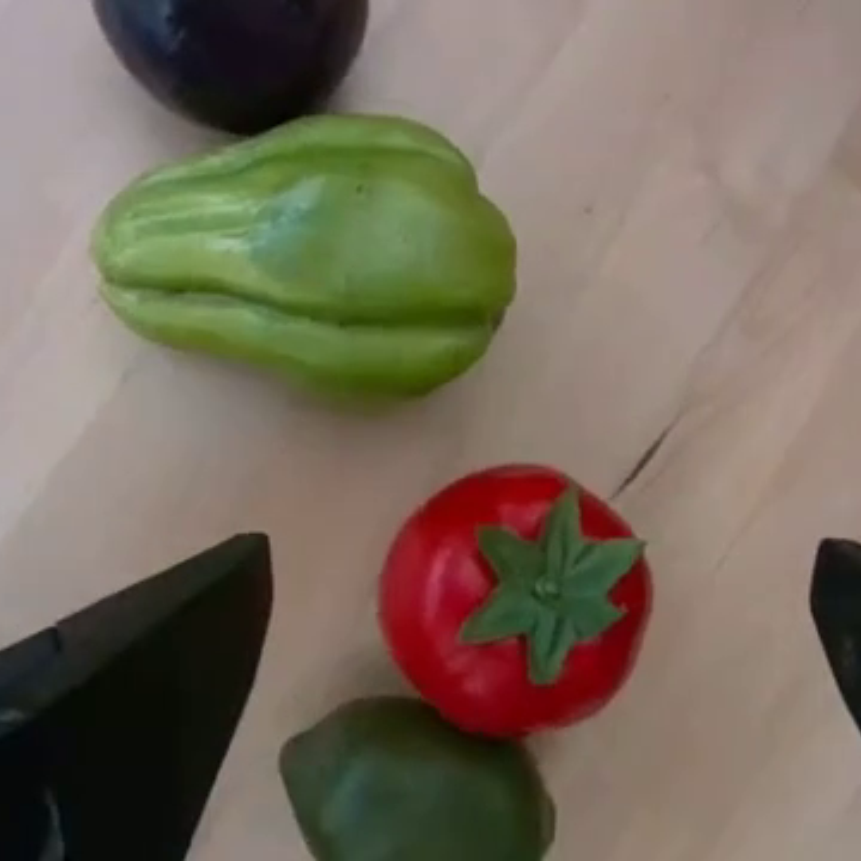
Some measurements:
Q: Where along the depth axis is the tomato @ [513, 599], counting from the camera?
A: 6.8 inches
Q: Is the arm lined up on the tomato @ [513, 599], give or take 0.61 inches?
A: No
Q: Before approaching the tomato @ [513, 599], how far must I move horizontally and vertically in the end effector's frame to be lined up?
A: 0.2 inches right, 1.5 inches down
